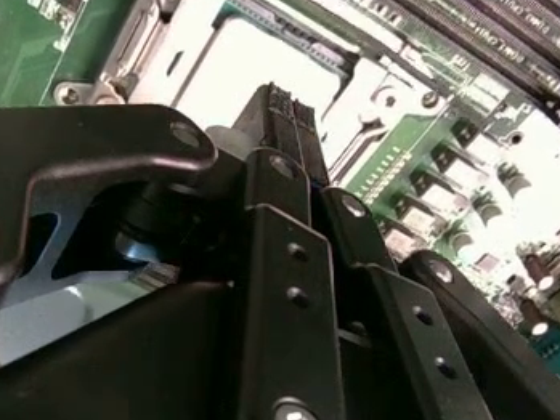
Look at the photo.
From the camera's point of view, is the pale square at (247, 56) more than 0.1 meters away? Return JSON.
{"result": true}

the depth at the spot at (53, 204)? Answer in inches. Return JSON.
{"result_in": 3.7}

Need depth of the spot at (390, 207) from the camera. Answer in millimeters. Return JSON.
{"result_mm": 222}

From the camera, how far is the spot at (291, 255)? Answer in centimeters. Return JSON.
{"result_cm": 9.9}

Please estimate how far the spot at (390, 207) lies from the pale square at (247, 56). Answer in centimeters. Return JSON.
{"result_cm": 7.4}

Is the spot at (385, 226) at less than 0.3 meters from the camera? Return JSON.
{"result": true}

